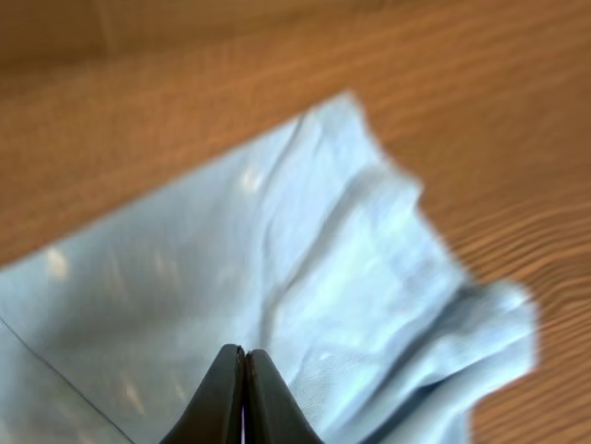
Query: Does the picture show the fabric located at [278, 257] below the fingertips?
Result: No.
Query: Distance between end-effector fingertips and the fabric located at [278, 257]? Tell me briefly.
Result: About 7.5 cm straight-line.
